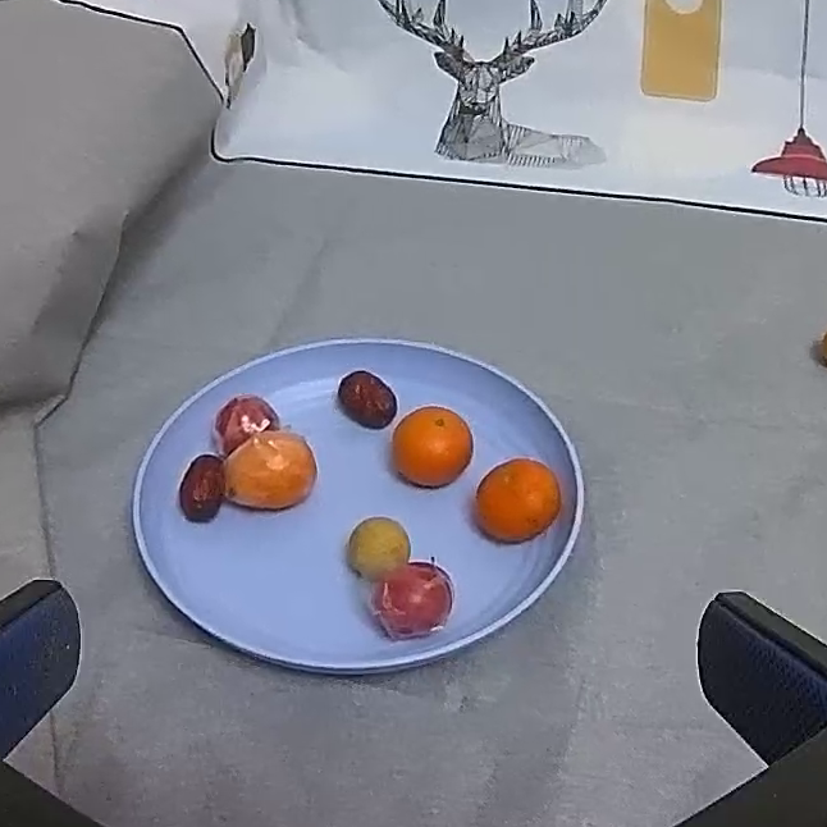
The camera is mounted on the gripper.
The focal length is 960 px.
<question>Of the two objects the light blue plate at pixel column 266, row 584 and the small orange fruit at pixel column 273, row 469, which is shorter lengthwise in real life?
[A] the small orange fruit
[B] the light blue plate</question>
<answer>A</answer>
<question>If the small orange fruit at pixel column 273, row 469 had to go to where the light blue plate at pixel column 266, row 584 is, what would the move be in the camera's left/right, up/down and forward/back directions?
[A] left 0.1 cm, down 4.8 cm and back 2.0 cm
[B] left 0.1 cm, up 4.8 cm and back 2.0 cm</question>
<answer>A</answer>
